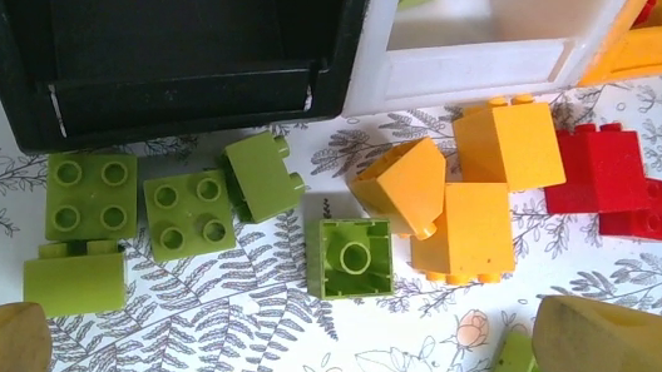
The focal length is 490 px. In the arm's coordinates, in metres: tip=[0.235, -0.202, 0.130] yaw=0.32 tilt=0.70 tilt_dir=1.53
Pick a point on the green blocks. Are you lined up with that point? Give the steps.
Green blocks: at (189, 216)
Where the gripper would land if lowered vertically: (208, 279)
Gap right in the image ≈ -0.010 m
Gap up in the image ≈ 0.024 m
Image right, in the arm's axes = (cos(yaw), sin(yaw)) = (cos(0.32), sin(0.32)) = (0.949, 0.315)
Image up, in the arm's axes = (-sin(yaw), cos(yaw)) = (-0.315, 0.949)
Move = gap right · image right + gap up · image up = -0.010 · (0.949, 0.315) + 0.024 · (-0.315, 0.949) = (-0.017, 0.020) m
Target = tip + move = (0.235, -0.202) + (-0.017, 0.020) = (0.218, -0.182) m
Length of the move = √((-0.017)² + 0.020²) = 0.026 m
Lined up (within 0.02 m)? 0.026 ≥ 0.02, so no
